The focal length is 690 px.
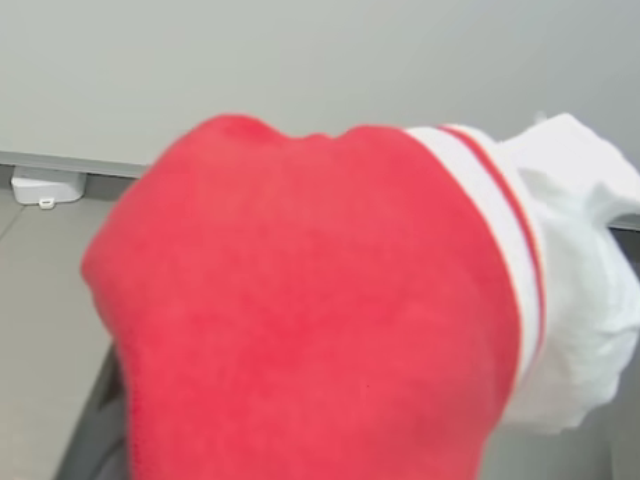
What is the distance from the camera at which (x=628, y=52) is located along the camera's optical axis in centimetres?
62.9

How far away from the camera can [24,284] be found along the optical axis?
0.741 metres

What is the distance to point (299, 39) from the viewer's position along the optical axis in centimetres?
65.4

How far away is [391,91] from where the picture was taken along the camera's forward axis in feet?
2.230

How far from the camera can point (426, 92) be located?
0.676m

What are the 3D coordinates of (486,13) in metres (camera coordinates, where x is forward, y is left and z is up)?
(0.618, -0.136, 0.192)

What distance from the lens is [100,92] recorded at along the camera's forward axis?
2.368ft

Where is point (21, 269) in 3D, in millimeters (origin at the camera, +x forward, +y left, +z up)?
(757, 354, -34)

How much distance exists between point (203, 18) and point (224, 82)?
2.73 inches

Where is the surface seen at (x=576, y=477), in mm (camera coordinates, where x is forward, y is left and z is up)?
(612, -213, -202)

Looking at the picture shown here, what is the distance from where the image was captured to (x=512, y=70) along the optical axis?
0.651 m

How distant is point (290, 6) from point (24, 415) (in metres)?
0.462

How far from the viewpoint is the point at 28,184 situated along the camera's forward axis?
0.832 m

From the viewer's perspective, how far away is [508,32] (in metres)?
0.628
